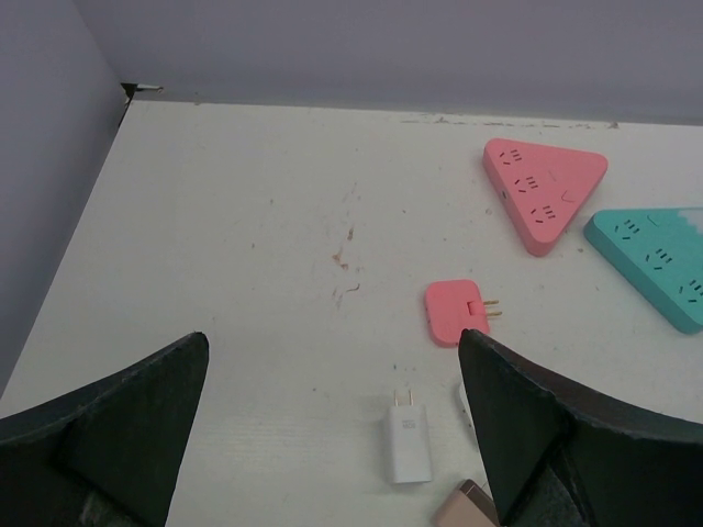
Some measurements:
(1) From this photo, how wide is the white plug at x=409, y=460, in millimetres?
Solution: Best guess: 32 mm.
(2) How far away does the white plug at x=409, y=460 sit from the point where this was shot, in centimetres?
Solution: Roughly 31.6 cm from the viewpoint.
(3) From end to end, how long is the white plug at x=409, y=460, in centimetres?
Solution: 5.4 cm end to end.
